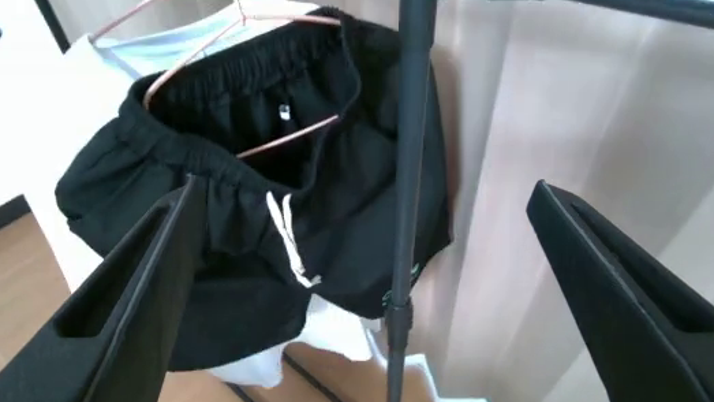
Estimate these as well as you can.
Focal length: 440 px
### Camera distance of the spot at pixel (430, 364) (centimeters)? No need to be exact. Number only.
121

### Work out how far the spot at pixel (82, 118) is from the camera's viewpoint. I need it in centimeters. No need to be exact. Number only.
54

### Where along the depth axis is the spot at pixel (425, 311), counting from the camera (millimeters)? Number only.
1022

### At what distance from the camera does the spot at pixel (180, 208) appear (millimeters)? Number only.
126

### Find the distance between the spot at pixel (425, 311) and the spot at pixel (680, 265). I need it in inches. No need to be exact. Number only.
22

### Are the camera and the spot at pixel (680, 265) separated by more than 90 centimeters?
no

